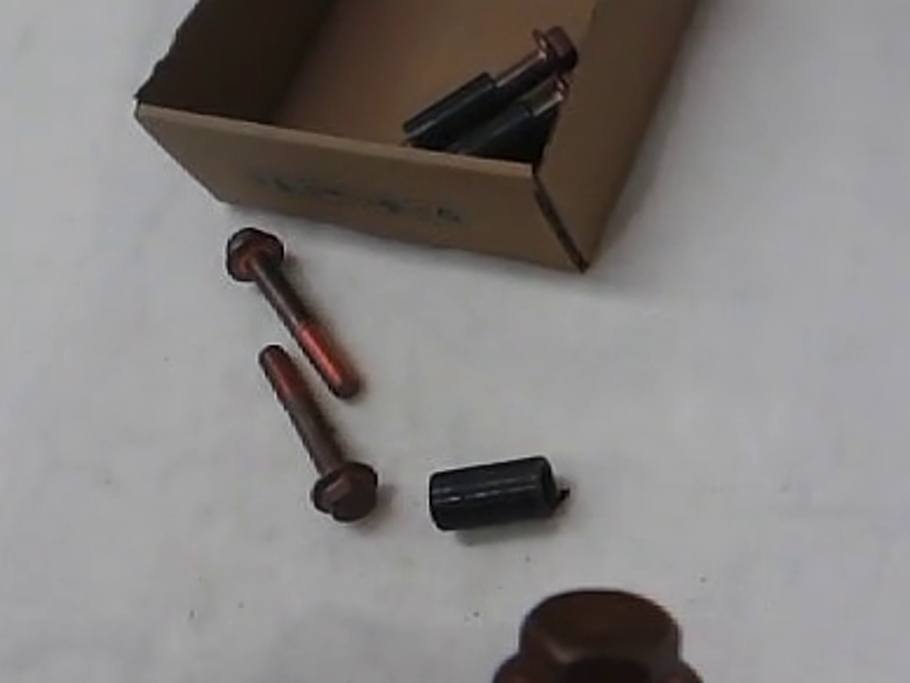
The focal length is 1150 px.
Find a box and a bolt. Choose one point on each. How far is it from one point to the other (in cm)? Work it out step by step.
Box: pixel (282, 92), depth ≈ 42.2 cm
Bolt: pixel (256, 254), depth ≈ 38.8 cm
Gap across the image ≈ 6.5 cm
Depth gap = 42.2 - 38.8 = 3.4 cm
Total distance = sqrt(gap across the image^2 + depth gap^2) = sqrt(6.5^2 + 3.4^2) = 7.3 cm
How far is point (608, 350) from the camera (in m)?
0.351
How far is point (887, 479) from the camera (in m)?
0.312
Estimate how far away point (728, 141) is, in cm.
36.7
